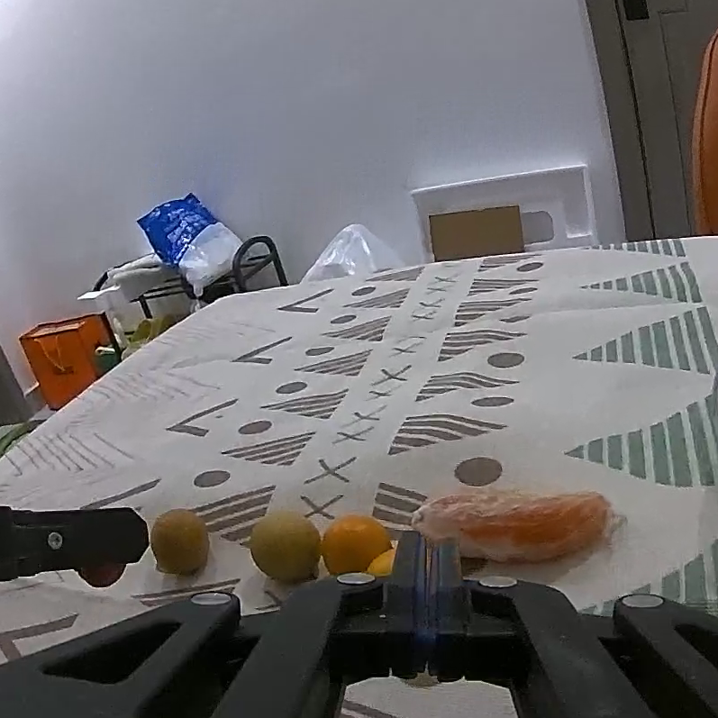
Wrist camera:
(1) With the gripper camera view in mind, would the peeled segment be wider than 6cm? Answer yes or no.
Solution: No
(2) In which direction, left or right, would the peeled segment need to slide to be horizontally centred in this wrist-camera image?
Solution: Left
